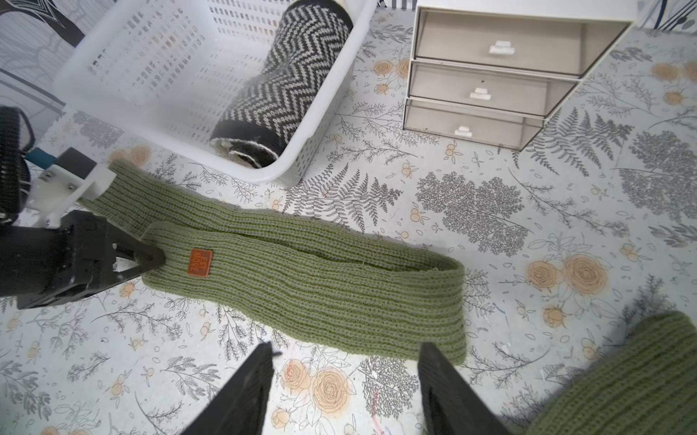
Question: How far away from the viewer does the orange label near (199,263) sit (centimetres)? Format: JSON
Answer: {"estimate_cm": 31.7}

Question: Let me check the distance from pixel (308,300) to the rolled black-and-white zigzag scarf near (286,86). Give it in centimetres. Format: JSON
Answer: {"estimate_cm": 22.0}

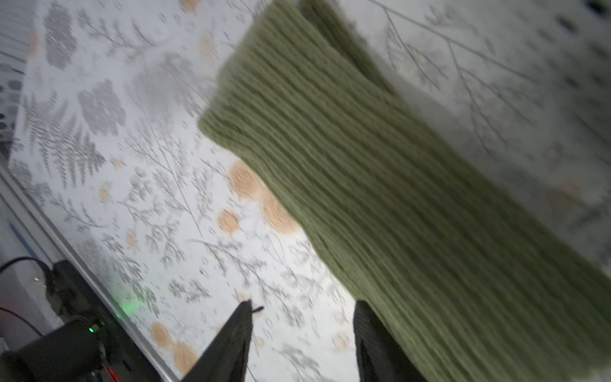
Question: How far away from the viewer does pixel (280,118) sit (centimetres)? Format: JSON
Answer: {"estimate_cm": 13.9}

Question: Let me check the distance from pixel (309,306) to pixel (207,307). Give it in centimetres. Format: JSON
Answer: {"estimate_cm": 10.7}

